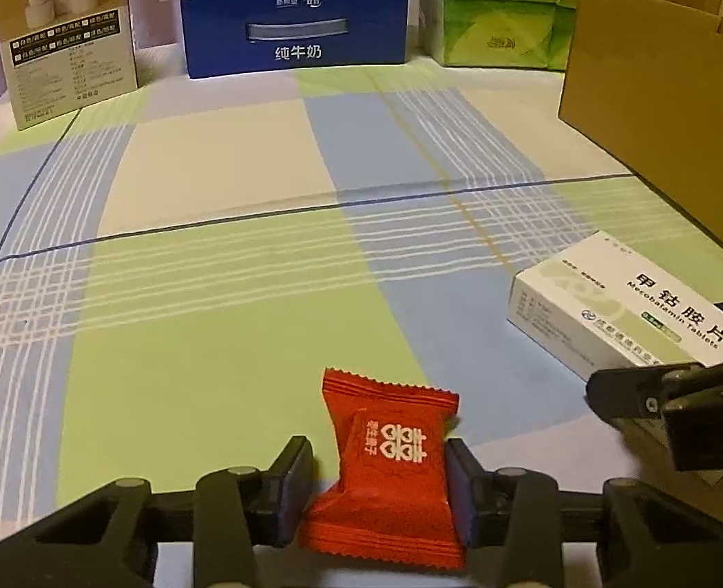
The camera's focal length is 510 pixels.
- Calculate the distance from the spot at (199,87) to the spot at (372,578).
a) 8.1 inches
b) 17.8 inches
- b) 17.8 inches
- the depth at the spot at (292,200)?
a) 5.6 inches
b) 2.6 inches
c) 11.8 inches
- c) 11.8 inches
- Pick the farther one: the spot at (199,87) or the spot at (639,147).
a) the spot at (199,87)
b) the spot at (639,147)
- a) the spot at (199,87)
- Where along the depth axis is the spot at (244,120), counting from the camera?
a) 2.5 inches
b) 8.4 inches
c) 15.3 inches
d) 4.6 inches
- c) 15.3 inches
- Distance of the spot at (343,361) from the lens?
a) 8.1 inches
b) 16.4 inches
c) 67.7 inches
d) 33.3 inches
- a) 8.1 inches
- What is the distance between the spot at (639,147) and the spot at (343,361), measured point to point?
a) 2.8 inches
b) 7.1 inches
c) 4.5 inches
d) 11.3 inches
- d) 11.3 inches
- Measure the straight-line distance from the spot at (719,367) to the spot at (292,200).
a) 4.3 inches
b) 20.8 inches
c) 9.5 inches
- c) 9.5 inches
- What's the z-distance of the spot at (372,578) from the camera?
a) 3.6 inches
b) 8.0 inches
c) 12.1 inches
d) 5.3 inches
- d) 5.3 inches
